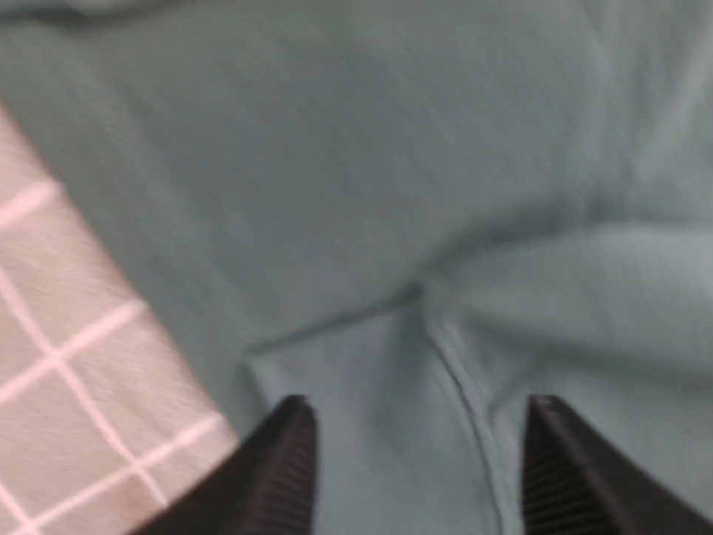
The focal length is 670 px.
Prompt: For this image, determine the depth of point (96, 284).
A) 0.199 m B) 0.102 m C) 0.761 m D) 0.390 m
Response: A

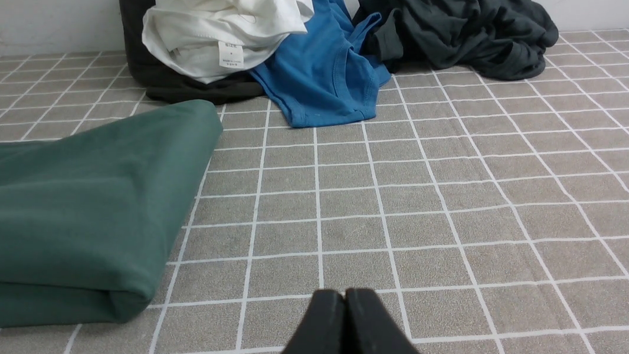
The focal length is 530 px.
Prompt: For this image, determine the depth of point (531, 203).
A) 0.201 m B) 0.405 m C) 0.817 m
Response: B

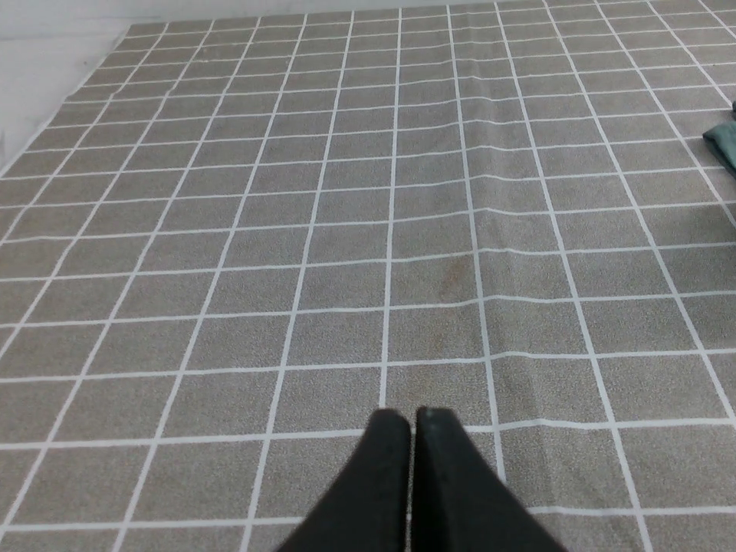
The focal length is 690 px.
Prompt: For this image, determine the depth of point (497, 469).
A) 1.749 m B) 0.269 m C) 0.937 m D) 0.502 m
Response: B

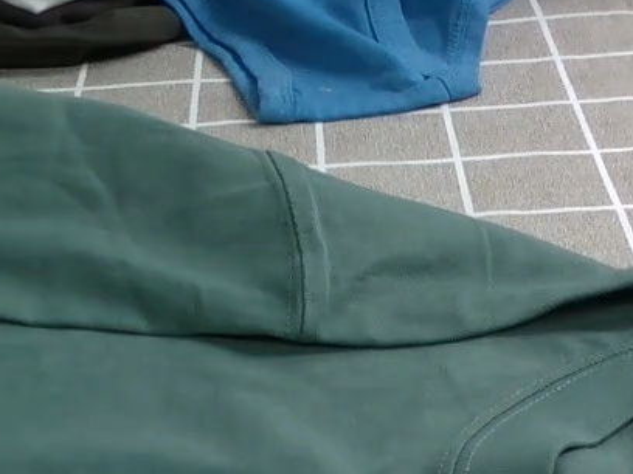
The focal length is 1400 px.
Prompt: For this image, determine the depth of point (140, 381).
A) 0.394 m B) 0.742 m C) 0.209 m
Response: A

